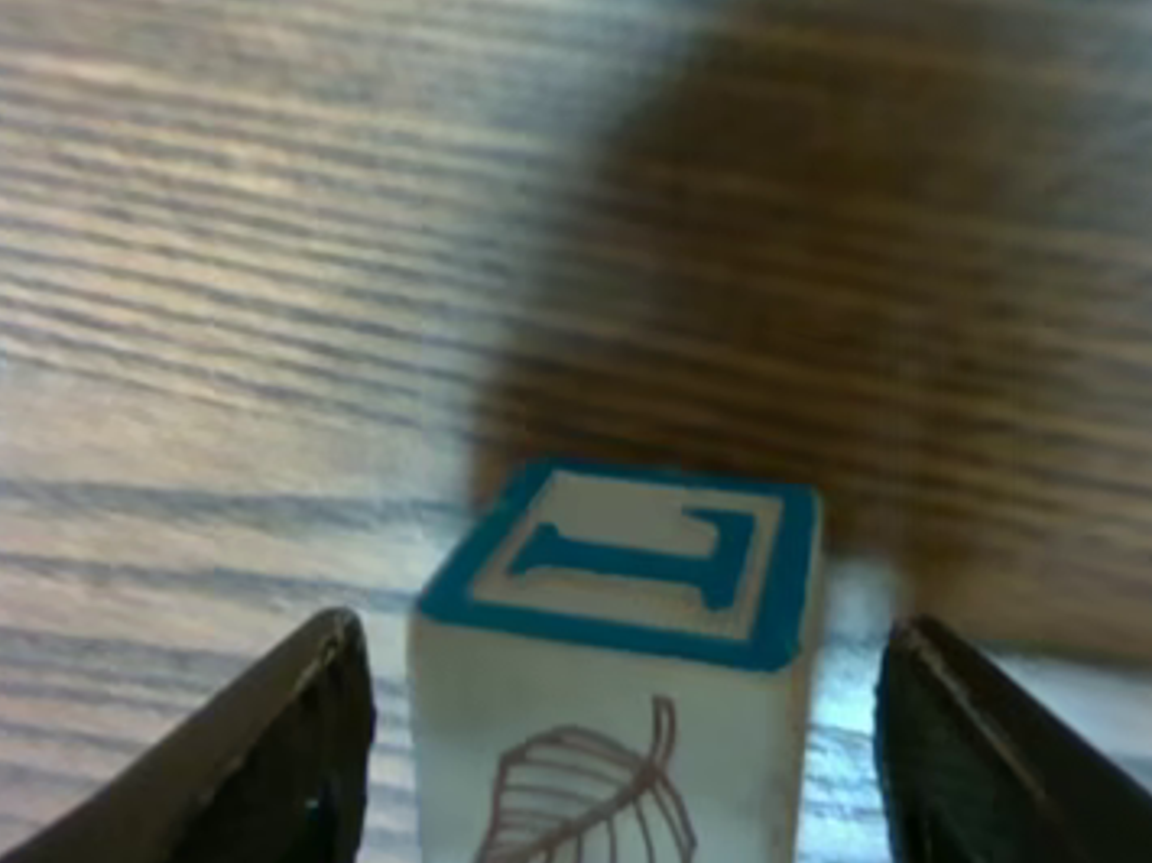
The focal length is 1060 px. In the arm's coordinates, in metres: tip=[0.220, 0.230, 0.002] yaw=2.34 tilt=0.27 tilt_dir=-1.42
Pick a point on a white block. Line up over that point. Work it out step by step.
White block: at (618, 601)
Spot straight below the gripper: (618, 670)
Error right in the image ≈ 0.003 m
Error up in the image ≈ 0.014 m
Image right, in the arm's axes = (cos(yaw), sin(yaw)) = (cos(2.34), sin(2.34)) = (-0.696, 0.718)
Image up, in the arm's axes = (-sin(yaw), cos(yaw)) = (-0.718, -0.696)
Move = error right × image right + error up × image up = 0.003 × (-0.696, 0.718) + 0.014 × (-0.718, -0.696) = (-0.012, -0.008) m
Target = tip + move = (0.220, 0.230) + (-0.012, -0.008) = (0.208, 0.222) m
Length of the move = √((-0.012)² + (-0.008)²) = 0.014 m
Lined up before moving (within 0.02 m)? 0.014 < 0.02, so yes
